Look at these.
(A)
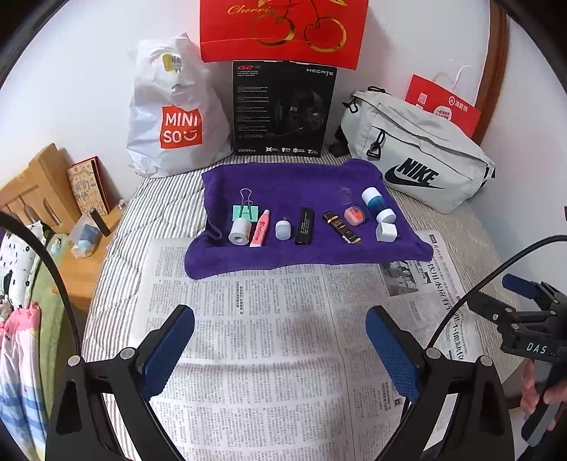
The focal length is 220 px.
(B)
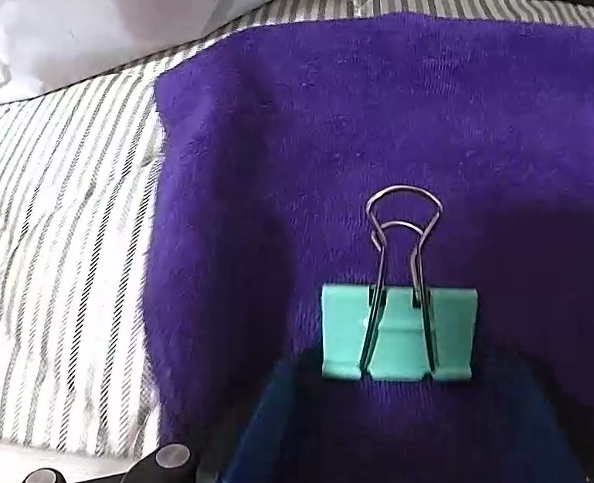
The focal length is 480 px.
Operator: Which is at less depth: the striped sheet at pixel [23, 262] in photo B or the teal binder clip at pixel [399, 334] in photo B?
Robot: The teal binder clip, it seems.
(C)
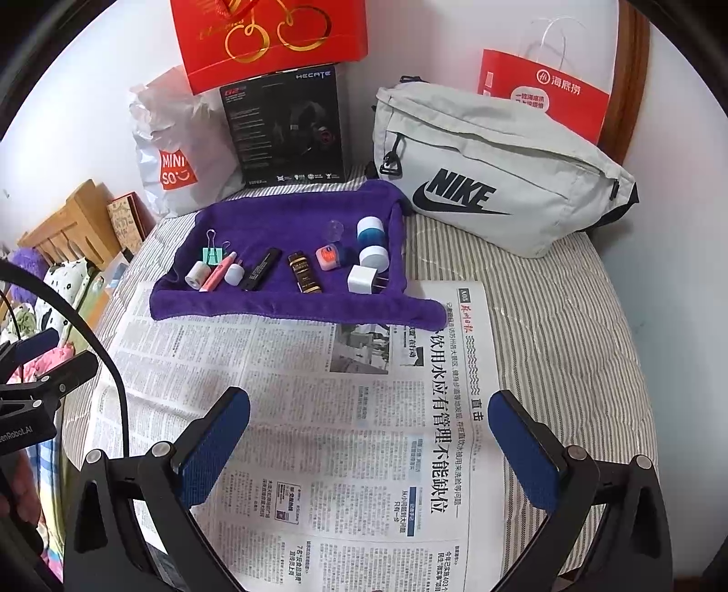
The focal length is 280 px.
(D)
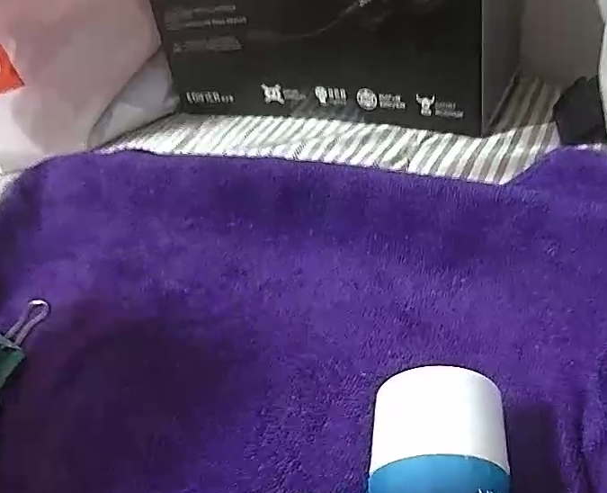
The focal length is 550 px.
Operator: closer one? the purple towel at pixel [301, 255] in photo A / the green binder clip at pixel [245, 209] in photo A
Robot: That would be the purple towel.
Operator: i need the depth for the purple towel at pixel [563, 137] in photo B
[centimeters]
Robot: It's about 16.6 centimeters away.
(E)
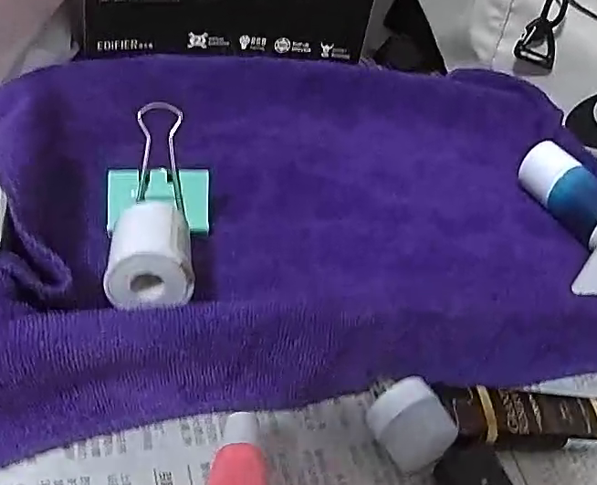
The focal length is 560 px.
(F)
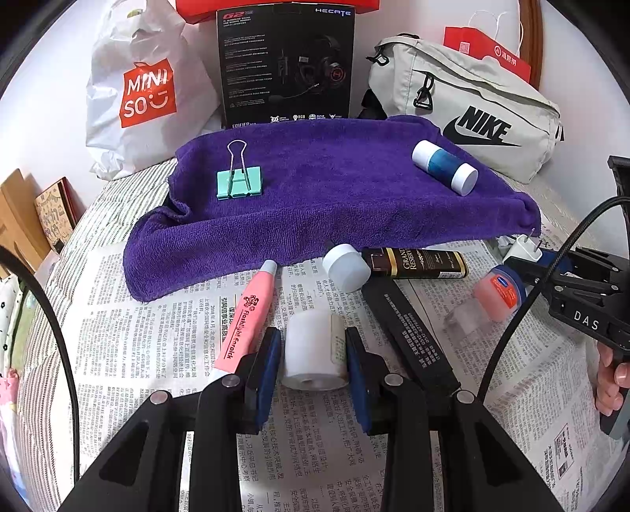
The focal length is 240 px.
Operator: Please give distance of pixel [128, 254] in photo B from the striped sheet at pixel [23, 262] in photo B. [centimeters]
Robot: They're about 5.5 centimeters apart.
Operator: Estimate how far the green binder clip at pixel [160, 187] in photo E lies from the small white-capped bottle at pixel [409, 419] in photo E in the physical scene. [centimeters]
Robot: Straight line: 13.4 centimeters.
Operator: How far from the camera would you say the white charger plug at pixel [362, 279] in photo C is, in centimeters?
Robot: It's 31.2 centimeters away.
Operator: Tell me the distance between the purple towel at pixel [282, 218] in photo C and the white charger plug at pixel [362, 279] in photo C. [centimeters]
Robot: I get 20.9 centimeters.
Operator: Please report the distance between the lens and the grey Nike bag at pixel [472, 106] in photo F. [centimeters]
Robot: The camera is 24.2 centimeters from the grey Nike bag at pixel [472, 106] in photo F.
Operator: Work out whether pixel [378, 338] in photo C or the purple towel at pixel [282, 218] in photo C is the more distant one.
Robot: The more distant is the purple towel at pixel [282, 218] in photo C.
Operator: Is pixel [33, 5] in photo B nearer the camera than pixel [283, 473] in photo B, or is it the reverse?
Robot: Pixel [283, 473] in photo B is closer.
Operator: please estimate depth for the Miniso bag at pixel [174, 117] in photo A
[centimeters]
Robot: I'd say 31.6 centimeters.
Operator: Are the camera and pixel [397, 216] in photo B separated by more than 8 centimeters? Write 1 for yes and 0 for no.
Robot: 1
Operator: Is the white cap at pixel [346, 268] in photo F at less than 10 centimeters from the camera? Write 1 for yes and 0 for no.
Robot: 0
